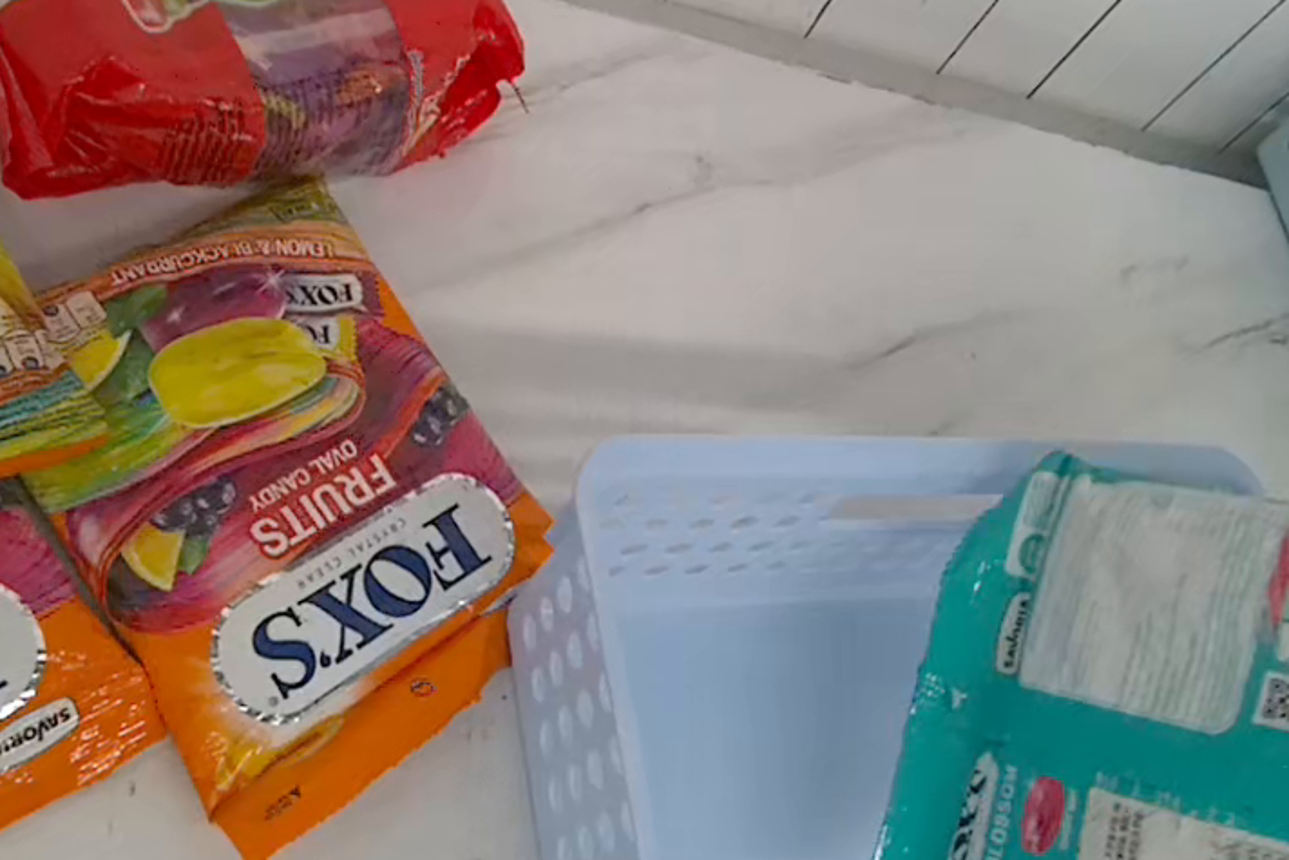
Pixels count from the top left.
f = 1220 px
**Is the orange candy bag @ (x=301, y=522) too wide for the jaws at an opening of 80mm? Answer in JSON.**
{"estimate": true}

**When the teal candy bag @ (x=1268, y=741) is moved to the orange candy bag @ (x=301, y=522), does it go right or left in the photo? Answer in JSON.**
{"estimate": "left"}

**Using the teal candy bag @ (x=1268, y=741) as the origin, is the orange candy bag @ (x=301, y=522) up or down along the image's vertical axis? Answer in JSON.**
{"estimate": "up"}

